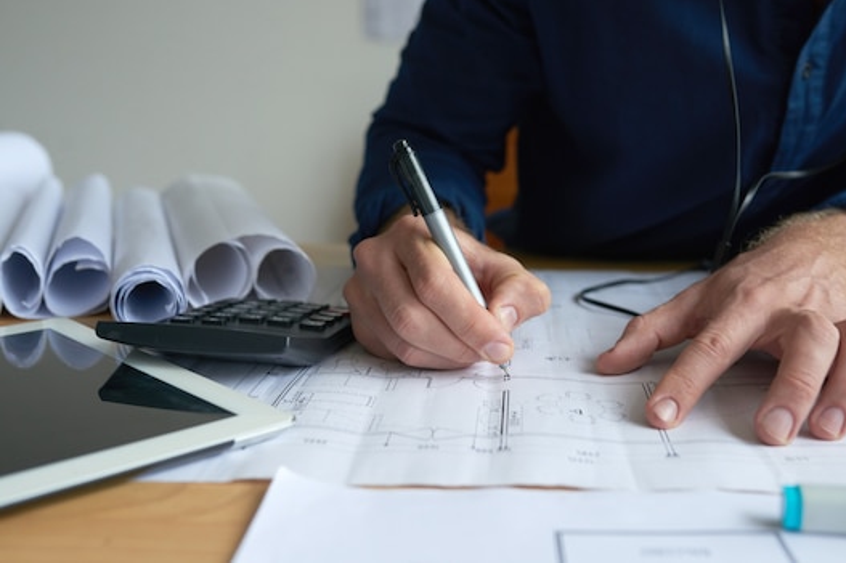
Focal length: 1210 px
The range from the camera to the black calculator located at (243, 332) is 25.7 in.
